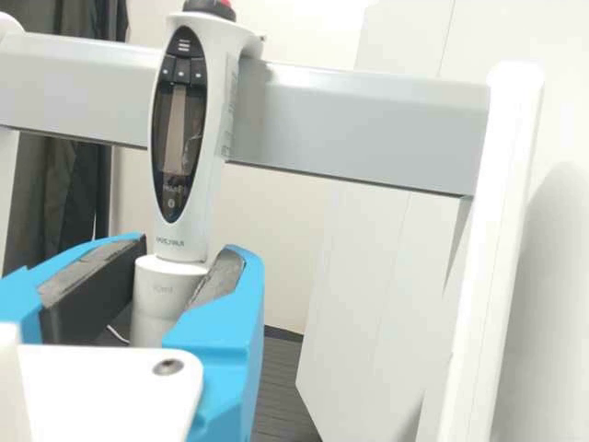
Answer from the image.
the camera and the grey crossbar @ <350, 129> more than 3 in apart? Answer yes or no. yes
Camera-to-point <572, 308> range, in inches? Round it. ~8 in
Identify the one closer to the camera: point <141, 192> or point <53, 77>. point <53, 77>
